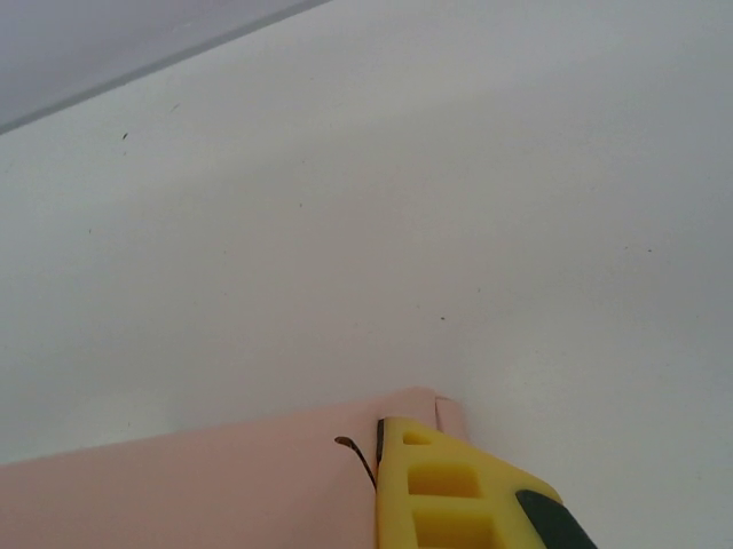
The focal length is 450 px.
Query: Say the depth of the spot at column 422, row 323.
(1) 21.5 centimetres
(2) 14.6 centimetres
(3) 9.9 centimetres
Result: 1
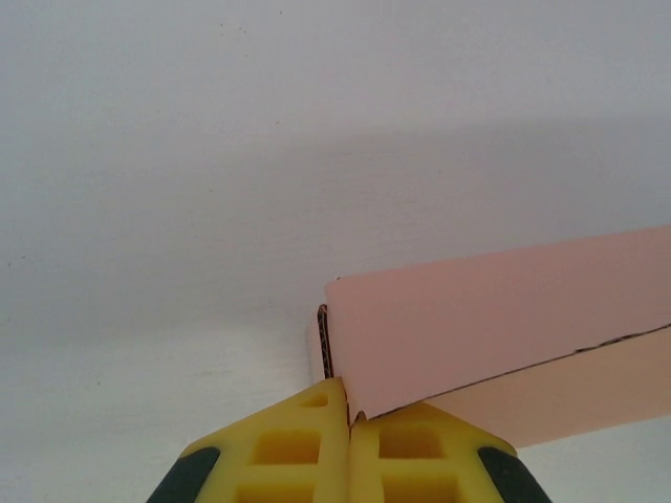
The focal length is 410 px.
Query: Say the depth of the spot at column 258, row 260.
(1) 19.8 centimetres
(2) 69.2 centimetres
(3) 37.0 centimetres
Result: 1
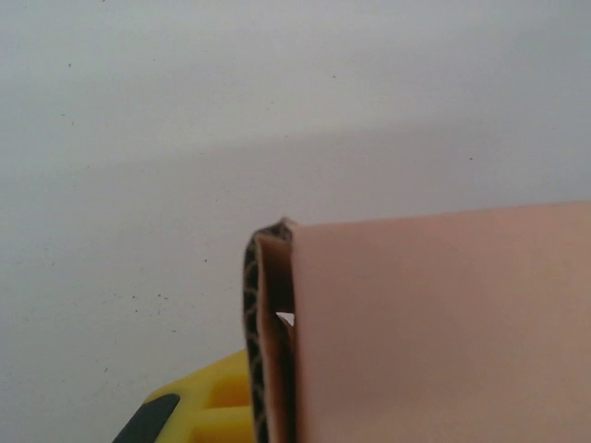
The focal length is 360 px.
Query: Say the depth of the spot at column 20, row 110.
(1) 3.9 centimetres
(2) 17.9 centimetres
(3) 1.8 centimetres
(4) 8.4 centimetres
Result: 2
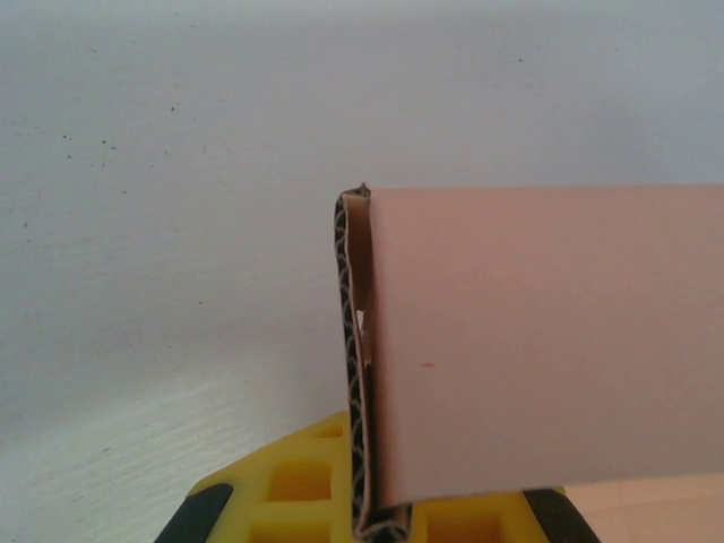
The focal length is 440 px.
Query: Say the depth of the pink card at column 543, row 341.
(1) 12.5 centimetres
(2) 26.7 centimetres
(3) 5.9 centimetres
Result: 3
